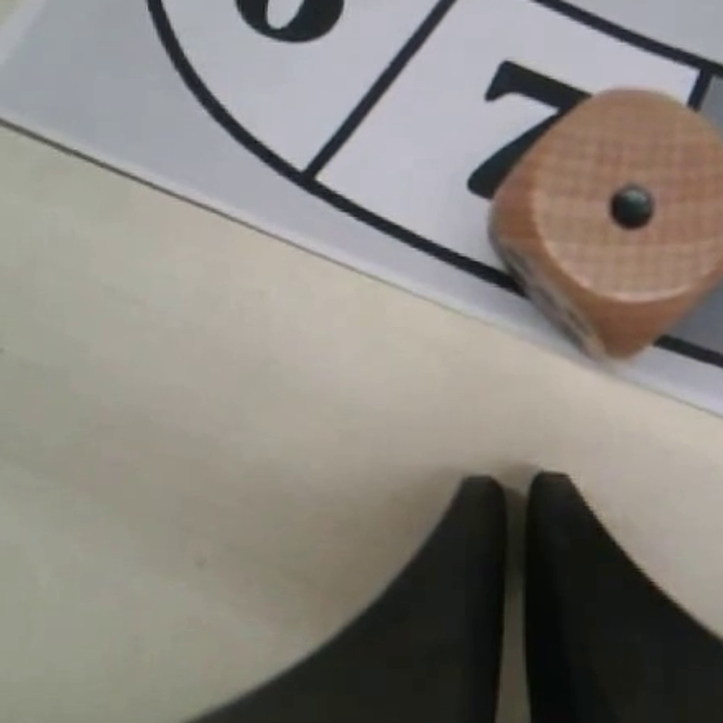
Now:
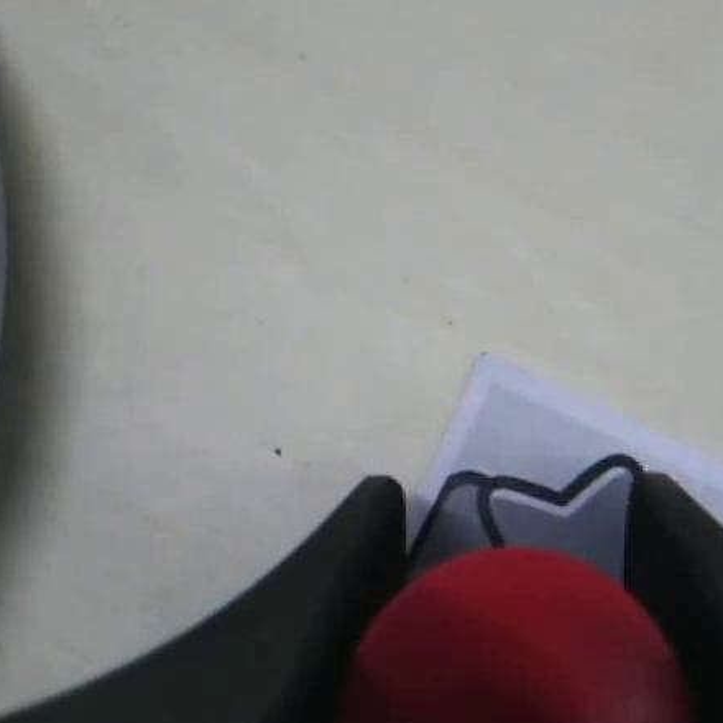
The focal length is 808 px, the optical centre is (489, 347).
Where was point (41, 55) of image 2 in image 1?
out of view
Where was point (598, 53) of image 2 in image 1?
out of view
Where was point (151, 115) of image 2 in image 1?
out of view
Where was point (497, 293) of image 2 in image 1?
out of view
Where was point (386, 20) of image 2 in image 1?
out of view
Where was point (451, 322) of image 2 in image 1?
out of view
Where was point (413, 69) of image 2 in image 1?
out of view
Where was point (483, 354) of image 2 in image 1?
out of view
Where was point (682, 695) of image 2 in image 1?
on the gripper
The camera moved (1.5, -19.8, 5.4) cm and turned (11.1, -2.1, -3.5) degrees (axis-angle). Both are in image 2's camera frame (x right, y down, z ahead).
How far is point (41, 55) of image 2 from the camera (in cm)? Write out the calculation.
Same point in image 1: out of view, so can't triangulate
Depth ~ 16.6 cm
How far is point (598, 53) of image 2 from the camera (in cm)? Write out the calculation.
Same point in image 1: out of view, so can't triangulate
Depth ~ 16.2 cm
